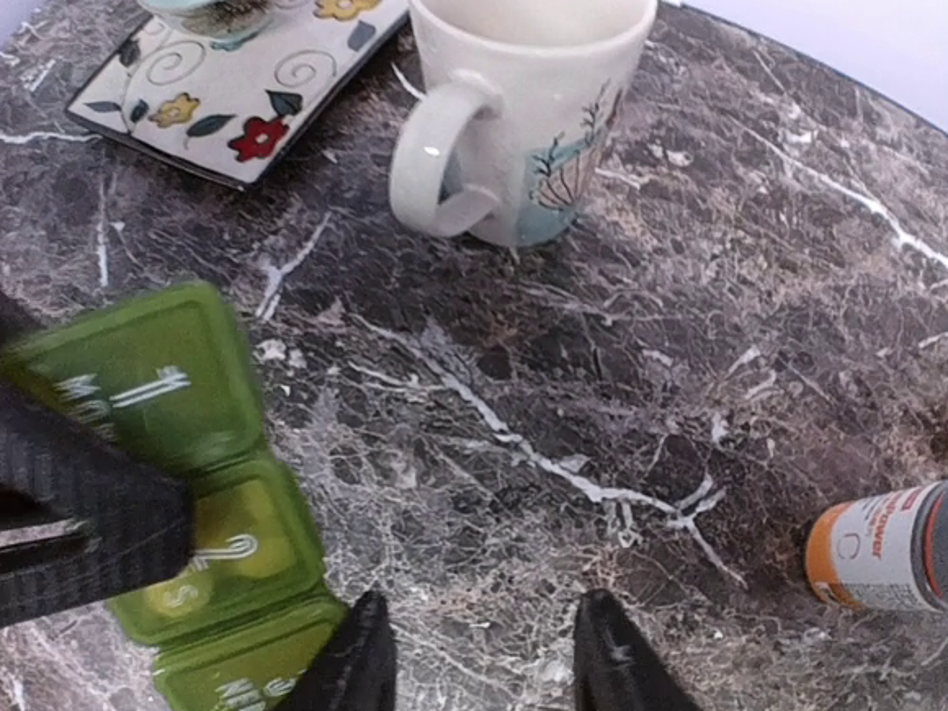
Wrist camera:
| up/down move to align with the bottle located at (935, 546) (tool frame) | Down: 4.2 centimeters |
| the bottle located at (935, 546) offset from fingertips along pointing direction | 3.4 centimeters |
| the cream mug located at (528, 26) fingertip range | 23.3 centimeters |
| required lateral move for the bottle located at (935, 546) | Right |
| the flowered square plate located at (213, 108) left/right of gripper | Left |
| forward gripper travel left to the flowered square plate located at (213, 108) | 28.4 centimeters |
